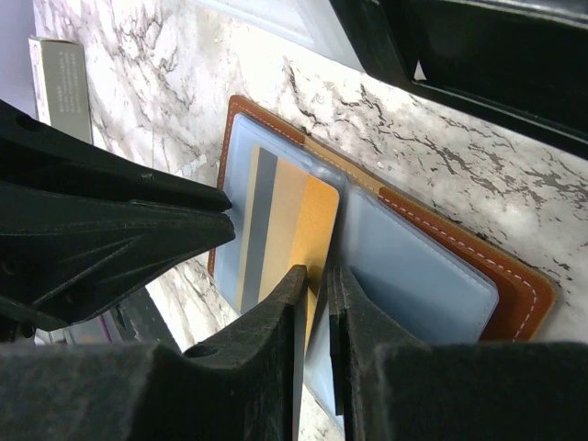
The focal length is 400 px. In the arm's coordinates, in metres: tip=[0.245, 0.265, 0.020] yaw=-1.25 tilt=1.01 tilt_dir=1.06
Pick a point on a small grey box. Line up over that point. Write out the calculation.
Small grey box: pixel (55, 54)
Going straight down, the gripper lands at: (340, 266)
Error right in the picture ≈ -0.339 m
Error up in the picture ≈ 0.126 m
Picture right, in the arm's axes = (cos(yaw), sin(yaw)) = (cos(-1.25), sin(-1.25)) = (0.315, -0.949)
Picture up, in the arm's axes = (-sin(yaw), cos(yaw)) = (0.949, 0.315)
Move = error right · picture right + error up · picture up = -0.339 · (0.315, -0.949) + 0.126 · (0.949, 0.315) = (0.013, 0.361) m
New position = tip + move = (0.245, 0.265) + (0.013, 0.361) = (0.258, 0.626) m
Length of the move = √(0.013² + 0.361²) = 0.361 m
Already lined up (within 0.02 m)? 0.361 ≥ 0.02, so no
